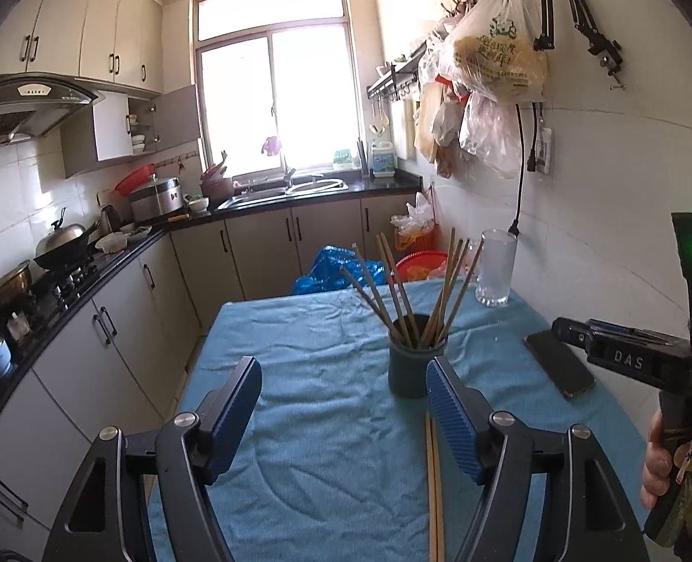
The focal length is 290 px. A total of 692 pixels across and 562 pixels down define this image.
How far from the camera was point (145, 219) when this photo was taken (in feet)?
4.363

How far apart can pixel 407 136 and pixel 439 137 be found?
60.7cm

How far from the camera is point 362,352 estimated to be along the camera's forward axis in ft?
1.622

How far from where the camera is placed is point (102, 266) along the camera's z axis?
91.7 cm

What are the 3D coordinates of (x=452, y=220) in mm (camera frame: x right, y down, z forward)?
(468, -265, 1188)

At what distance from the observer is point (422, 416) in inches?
14.28

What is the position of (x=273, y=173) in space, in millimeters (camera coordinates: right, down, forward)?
(-527, -781, 1956)

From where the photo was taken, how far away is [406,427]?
34.9 centimetres

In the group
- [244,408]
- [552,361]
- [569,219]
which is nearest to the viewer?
[244,408]

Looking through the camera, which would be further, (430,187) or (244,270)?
(244,270)

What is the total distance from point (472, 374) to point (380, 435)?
18.5 centimetres

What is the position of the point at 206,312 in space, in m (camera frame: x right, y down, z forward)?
(-0.889, 0.196, 1.679)

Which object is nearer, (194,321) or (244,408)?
(244,408)

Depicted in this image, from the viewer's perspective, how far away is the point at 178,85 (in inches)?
56.77

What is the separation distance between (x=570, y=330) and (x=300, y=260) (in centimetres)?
149.1

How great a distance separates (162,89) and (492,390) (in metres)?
2.436

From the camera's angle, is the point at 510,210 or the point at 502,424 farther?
the point at 510,210

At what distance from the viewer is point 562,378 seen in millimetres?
359

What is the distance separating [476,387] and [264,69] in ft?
7.278

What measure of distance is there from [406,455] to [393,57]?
1.923 meters

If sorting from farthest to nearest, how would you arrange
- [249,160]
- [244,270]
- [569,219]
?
[249,160]
[244,270]
[569,219]

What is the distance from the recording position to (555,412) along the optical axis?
0.314 metres

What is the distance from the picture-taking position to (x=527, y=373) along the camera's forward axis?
15.55 inches
